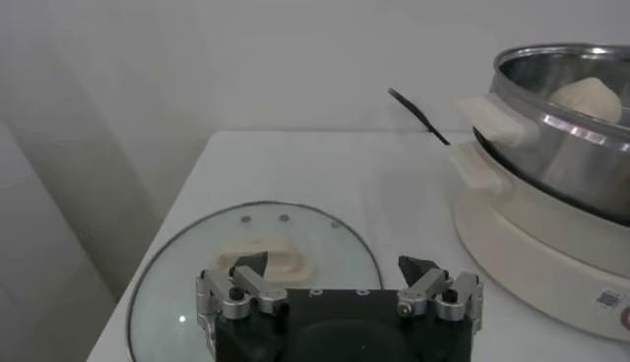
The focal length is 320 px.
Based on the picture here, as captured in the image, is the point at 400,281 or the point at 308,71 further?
the point at 308,71

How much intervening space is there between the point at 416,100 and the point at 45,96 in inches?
28.36

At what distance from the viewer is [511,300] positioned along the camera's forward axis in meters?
0.366

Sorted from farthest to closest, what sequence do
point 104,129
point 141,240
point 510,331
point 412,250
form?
point 141,240, point 104,129, point 412,250, point 510,331

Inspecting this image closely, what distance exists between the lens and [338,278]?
37.7 cm

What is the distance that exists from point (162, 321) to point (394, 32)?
54.8 centimetres

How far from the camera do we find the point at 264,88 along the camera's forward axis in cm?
61.7

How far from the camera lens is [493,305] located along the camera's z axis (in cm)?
36.1

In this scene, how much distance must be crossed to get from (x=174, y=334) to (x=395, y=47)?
54.5 centimetres

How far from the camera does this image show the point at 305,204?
19.36 inches

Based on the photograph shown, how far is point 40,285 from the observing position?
23.34 inches

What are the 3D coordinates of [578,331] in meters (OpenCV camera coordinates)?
(0.274, 0.157, 0.336)

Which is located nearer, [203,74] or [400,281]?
[400,281]

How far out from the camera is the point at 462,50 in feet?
1.890

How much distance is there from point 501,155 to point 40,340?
81.2cm

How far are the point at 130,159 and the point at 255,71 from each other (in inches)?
13.83

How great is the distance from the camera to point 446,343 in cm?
12.9

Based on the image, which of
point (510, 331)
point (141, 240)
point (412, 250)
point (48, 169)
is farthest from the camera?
point (141, 240)

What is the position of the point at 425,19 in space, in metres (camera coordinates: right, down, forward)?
(0.185, -0.276, 0.544)

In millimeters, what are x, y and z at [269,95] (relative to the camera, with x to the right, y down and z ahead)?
(-92, -167, 626)

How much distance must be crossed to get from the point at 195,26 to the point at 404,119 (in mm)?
423

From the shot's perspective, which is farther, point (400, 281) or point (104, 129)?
point (104, 129)

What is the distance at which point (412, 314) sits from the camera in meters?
0.145
